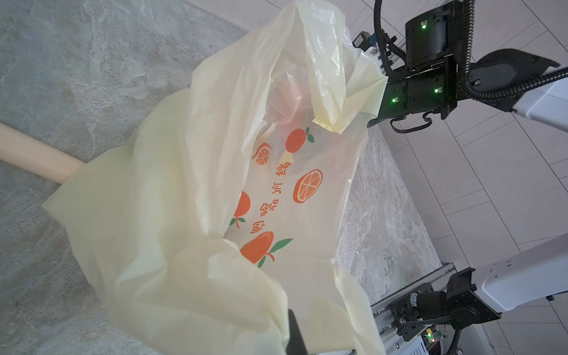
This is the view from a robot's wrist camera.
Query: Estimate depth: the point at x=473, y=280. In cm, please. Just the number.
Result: 39.3
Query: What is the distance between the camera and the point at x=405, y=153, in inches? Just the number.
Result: 32.1
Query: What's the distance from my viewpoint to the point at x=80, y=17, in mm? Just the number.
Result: 331
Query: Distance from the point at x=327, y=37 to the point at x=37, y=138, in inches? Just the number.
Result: 13.1
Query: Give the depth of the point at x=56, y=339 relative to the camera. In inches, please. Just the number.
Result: 7.4
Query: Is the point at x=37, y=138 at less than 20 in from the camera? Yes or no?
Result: Yes
